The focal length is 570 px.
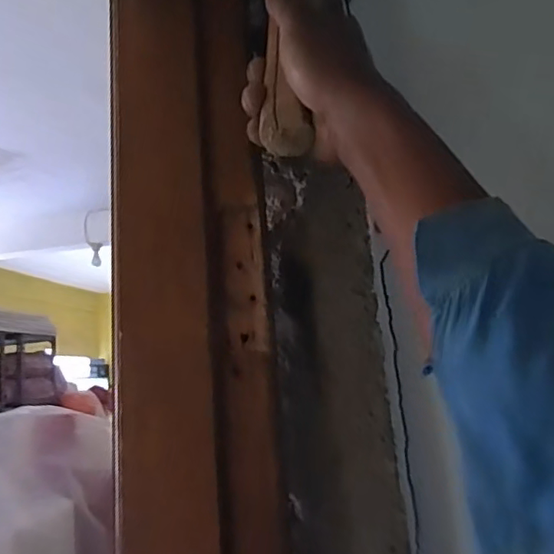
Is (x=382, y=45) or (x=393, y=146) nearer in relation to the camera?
(x=393, y=146)

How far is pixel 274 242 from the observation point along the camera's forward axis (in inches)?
17.56

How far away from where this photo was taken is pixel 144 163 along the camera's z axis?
15.82 inches

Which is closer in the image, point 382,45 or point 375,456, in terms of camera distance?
point 375,456

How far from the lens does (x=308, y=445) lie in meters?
0.41

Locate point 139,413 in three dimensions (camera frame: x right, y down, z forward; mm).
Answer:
(-90, 89, 376)

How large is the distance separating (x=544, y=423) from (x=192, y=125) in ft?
0.98

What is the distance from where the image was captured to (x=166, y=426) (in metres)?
0.37

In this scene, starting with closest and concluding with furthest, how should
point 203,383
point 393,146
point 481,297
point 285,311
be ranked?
point 481,297 < point 393,146 < point 203,383 < point 285,311

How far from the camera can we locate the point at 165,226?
39.2 centimetres

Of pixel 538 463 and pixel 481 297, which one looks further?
pixel 481 297

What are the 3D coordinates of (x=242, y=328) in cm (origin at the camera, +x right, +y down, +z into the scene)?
(-2.4, 3.4, 39.1)

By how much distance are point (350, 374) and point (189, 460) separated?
5.09 inches

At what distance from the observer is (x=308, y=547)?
404 millimetres

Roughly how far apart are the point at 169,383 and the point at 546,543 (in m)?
0.23

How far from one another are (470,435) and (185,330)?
0.19 metres

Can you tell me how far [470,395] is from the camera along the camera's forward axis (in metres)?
0.26

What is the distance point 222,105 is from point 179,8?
0.09 metres

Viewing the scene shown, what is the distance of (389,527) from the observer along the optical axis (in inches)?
15.58

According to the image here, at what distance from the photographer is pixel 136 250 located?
1.296ft

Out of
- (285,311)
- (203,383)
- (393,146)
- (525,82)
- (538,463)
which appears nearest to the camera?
(538,463)

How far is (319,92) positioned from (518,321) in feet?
0.56

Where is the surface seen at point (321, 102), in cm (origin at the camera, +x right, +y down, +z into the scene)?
(2.6, -10.4, 33.3)
